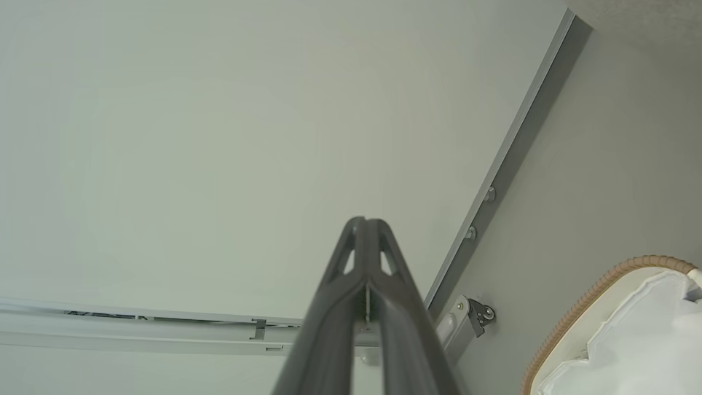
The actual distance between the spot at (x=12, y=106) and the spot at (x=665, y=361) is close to 94 cm.
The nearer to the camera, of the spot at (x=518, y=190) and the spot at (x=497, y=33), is the spot at (x=497, y=33).
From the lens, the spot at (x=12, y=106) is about 53 cm away.
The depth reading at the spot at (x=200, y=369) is 70 cm.
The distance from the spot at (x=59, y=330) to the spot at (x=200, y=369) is 29 cm.
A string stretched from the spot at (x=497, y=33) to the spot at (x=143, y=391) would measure 87 cm.
